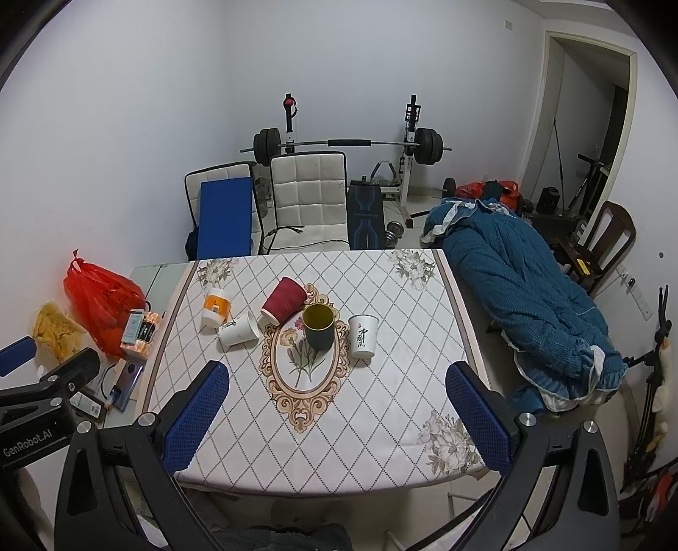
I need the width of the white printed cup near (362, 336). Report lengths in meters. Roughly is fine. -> roughly 0.06 m
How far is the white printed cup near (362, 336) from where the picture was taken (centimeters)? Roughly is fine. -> 56 cm or so.
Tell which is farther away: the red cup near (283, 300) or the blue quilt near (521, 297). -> My answer is the blue quilt.
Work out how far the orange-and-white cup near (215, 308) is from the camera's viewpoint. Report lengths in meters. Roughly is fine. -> Roughly 0.61 m from the viewpoint.
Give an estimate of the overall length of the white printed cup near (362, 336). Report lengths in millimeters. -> I make the white printed cup near (362, 336) about 104 mm.
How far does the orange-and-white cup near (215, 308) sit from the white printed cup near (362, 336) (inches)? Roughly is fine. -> It comes to 15 in.
